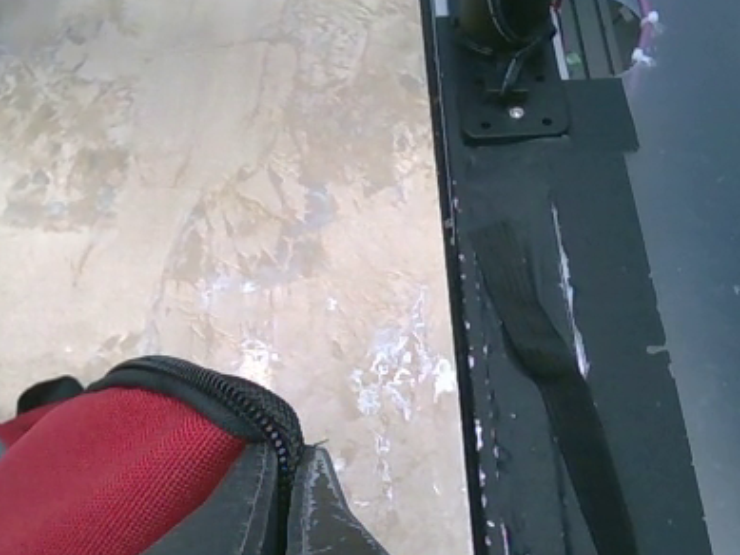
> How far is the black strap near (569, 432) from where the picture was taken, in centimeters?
About 39.9 cm.
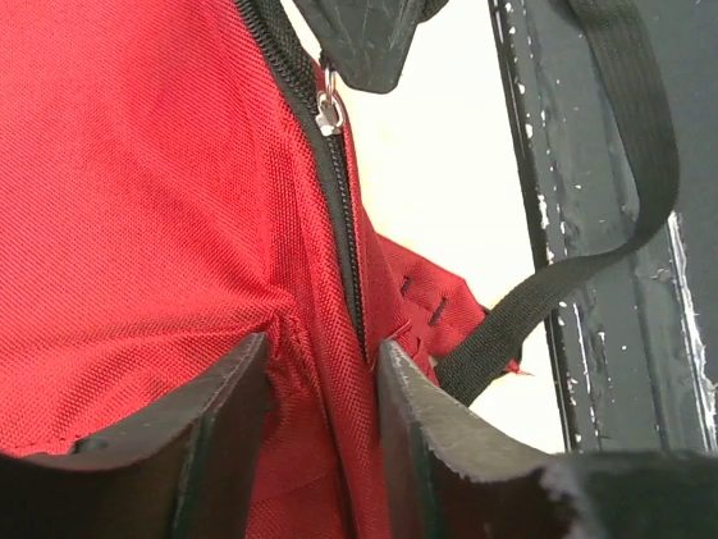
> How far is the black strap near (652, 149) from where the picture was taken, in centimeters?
About 25.8 cm.
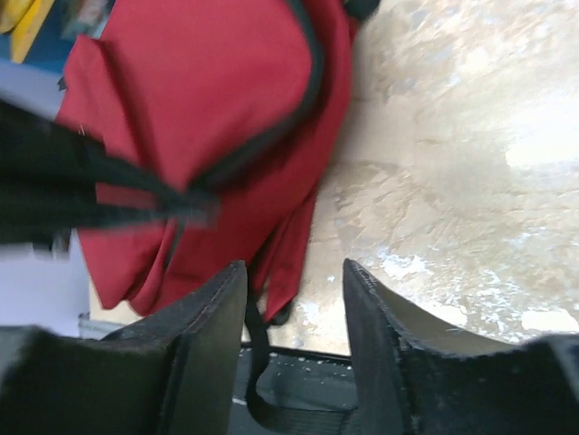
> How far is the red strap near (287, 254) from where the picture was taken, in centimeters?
About 36.8 cm.
